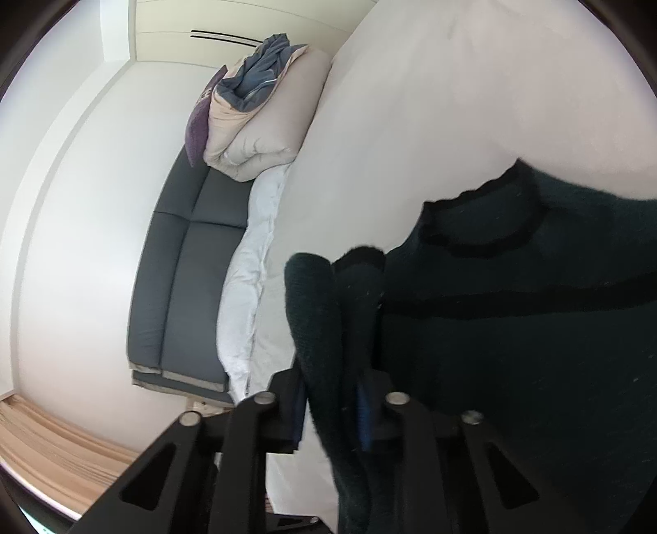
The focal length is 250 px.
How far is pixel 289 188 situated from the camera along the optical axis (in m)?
0.85

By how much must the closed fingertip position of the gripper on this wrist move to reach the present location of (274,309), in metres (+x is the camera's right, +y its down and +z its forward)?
(-0.141, 0.034, 0.539)

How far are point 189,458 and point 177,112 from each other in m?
2.23

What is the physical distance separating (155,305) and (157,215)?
0.52 m

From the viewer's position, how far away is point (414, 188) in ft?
0.73

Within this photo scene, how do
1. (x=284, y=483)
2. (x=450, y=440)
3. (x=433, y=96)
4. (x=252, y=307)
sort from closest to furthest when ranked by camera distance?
(x=450, y=440), (x=433, y=96), (x=284, y=483), (x=252, y=307)

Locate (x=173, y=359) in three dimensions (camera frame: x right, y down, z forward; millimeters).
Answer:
(-851, 420, 1177)

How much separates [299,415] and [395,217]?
0.699ft

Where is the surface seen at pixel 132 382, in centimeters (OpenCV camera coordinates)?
(-117.1, 59.4, 110.7)

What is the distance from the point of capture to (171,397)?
1257mm

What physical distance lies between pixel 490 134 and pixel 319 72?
1.11 m

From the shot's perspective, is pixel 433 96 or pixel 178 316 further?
pixel 178 316

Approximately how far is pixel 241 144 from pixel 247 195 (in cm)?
44.7

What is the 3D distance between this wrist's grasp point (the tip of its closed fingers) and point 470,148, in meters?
0.19

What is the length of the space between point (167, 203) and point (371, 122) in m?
1.35

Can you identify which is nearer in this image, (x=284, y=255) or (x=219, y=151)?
(x=284, y=255)

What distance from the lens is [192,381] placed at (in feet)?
3.96

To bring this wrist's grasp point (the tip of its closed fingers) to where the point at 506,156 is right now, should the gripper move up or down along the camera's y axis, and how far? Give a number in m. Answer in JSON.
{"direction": "up", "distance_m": 0.124}

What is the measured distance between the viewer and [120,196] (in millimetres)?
1216

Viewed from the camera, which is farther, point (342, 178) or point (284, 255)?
point (284, 255)

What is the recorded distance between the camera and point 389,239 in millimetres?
244

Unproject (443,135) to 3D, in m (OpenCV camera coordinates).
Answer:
(0.109, -0.138, 0.189)

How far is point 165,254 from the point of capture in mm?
1212

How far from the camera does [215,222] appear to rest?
1310 mm

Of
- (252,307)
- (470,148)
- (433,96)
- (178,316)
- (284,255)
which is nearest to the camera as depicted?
(470,148)

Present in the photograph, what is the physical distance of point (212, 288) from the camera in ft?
4.14

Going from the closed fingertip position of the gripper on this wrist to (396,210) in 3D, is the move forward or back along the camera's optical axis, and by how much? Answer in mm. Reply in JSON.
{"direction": "forward", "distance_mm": 114}
